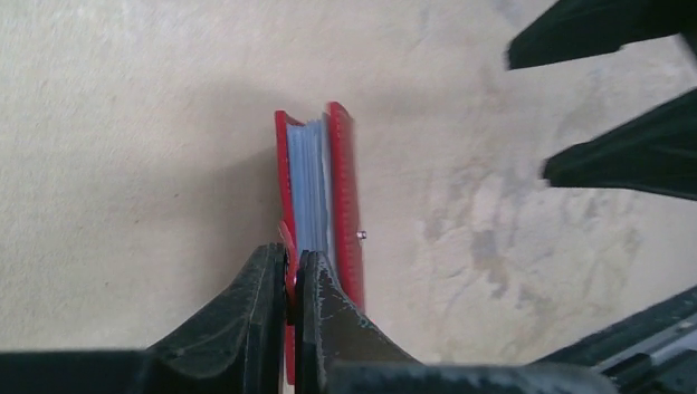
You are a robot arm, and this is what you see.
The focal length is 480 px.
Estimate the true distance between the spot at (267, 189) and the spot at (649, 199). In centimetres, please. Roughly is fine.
37
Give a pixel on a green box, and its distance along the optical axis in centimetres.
no green box in this image
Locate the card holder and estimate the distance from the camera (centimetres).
(342, 199), 17 cm
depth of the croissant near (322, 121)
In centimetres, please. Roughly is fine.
not in frame
